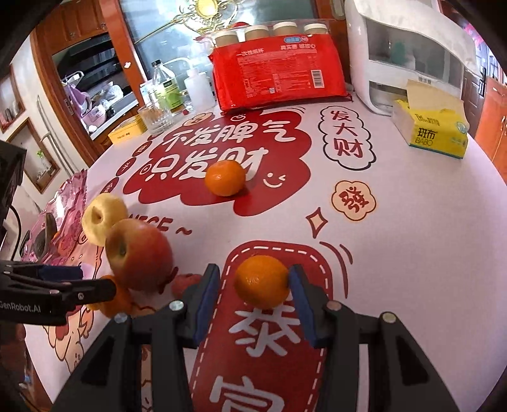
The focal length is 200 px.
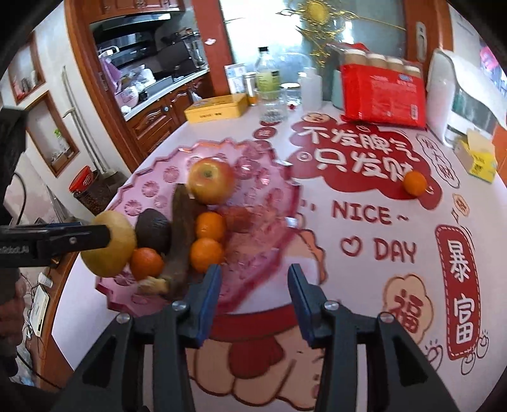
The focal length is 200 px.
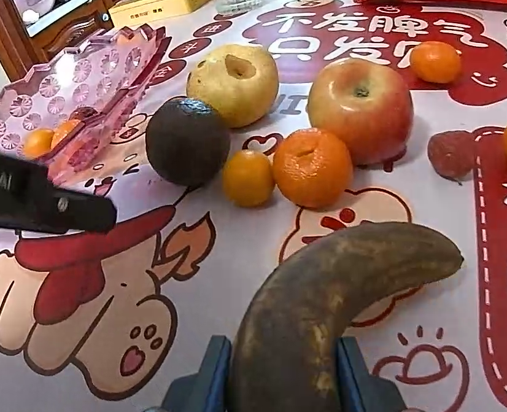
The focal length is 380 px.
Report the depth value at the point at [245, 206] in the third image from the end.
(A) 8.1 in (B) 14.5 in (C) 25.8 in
A
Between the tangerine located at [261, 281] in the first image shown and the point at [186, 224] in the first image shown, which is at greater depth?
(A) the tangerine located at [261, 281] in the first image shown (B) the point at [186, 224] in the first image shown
B
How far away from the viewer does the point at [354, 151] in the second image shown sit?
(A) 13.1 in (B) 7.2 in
A
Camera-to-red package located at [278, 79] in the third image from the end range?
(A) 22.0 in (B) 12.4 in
B
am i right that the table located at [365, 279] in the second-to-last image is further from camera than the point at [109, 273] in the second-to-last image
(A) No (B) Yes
B
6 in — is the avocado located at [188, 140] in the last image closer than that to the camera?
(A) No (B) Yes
A
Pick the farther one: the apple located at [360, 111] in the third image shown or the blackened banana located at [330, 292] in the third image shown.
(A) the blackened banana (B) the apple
B
